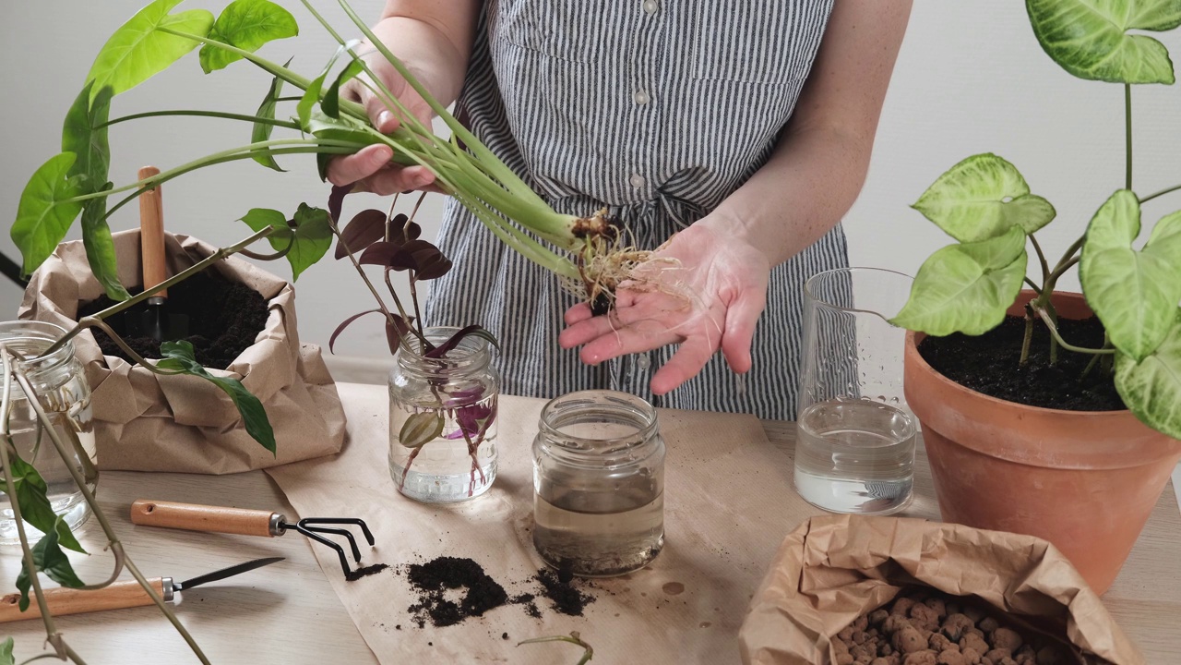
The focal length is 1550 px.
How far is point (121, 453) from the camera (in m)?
1.05
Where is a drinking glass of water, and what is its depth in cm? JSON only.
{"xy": [854, 395], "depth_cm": 106.4}
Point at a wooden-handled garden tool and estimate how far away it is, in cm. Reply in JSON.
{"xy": [244, 523], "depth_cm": 99.7}
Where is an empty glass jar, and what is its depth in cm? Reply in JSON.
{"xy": [599, 483], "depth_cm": 98.4}
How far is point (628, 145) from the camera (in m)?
1.22
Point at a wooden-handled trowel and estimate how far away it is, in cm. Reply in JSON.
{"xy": [155, 272], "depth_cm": 112.7}
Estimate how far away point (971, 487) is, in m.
0.97
